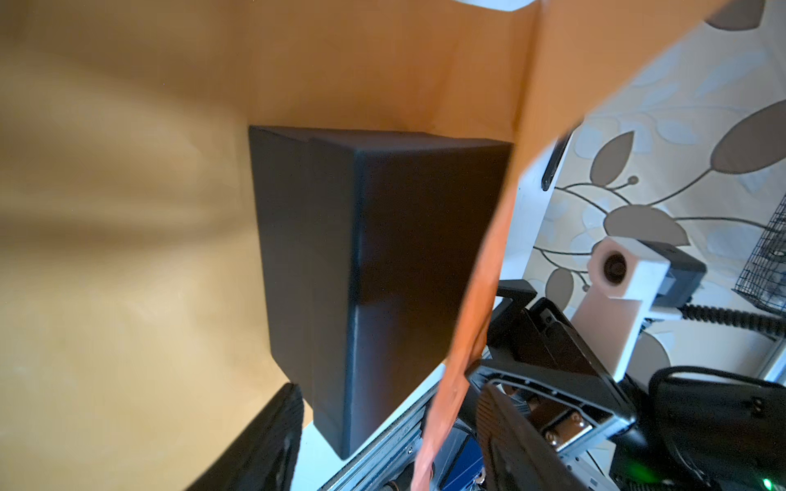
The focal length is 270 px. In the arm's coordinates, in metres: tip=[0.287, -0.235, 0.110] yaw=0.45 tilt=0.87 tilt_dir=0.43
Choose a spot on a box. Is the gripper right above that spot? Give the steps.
Box: at (383, 255)
Spot straight below the gripper: (338, 354)
Gap right in the picture ≈ 0.016 m
Gap up in the picture ≈ 0.041 m
Picture right, in the arm's axes = (cos(yaw), sin(yaw)) = (cos(0.45), sin(0.45)) = (0.900, 0.435)
Picture up, in the arm's axes = (-sin(yaw), cos(yaw)) = (-0.435, 0.900)
Move = gap right · picture right + gap up · picture up = 0.016 · (0.900, 0.435) + 0.041 · (-0.435, 0.900) = (-0.003, 0.044) m
New position = tip + move = (0.287, -0.235) + (-0.003, 0.044) = (0.284, -0.191) m
Length of the move = √((-0.003)² + 0.044²) = 0.044 m
Lined up (within 0.02 m)? 0.044 ≥ 0.02, so no
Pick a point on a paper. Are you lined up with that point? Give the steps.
Paper: at (127, 212)
Spot straight below the gripper: (338, 354)
Gap right in the picture ≈ -0.037 m
Gap up in the picture ≈ 0.054 m
Picture right, in the arm's axes = (cos(yaw), sin(yaw)) = (cos(0.45), sin(0.45)) = (0.900, 0.435)
Picture up, in the arm's axes = (-sin(yaw), cos(yaw)) = (-0.435, 0.900)
Move = gap right · picture right + gap up · picture up = -0.037 · (0.900, 0.435) + 0.054 · (-0.435, 0.900) = (-0.057, 0.033) m
New position = tip + move = (0.287, -0.235) + (-0.057, 0.033) = (0.230, -0.202) m
Length of the move = √((-0.057)² + 0.033²) = 0.066 m
Lined up (within 0.02 m)? 0.066 ≥ 0.02, so no
